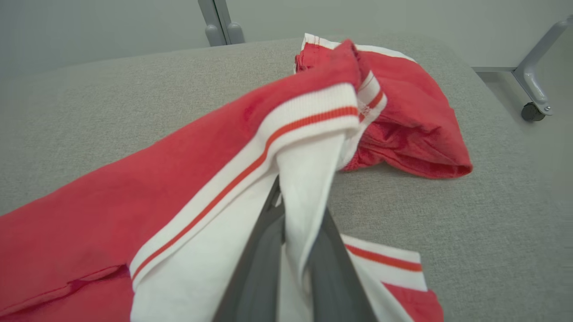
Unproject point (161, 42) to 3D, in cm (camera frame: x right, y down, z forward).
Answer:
(-38.0, -36.0, 66.0)

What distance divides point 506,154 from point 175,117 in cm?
36.5

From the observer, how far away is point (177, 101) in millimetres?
274

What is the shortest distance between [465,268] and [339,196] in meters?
0.115

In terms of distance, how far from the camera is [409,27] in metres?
0.636

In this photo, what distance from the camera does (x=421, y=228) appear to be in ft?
0.615

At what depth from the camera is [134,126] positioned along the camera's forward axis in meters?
0.256

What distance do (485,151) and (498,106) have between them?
0.079m

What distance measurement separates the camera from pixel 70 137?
255mm

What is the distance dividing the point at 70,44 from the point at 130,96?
64.2 centimetres

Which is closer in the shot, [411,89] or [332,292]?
[332,292]

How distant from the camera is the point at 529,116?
71.0cm

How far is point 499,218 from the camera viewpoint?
18.9 centimetres

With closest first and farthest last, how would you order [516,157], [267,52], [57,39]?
[516,157] < [267,52] < [57,39]

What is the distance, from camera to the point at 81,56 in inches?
26.73

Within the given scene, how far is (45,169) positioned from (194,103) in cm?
17.9

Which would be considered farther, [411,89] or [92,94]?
[92,94]

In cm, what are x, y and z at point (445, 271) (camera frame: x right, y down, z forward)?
(12.8, 9.0, 17.2)

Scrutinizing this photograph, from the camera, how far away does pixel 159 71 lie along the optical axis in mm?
319

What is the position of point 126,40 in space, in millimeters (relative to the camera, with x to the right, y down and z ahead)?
(-481, -364, 646)

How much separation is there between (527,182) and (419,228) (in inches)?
5.05

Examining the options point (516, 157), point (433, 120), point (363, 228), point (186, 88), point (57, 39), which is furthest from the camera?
point (57, 39)

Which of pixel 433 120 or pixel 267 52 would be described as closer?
pixel 433 120
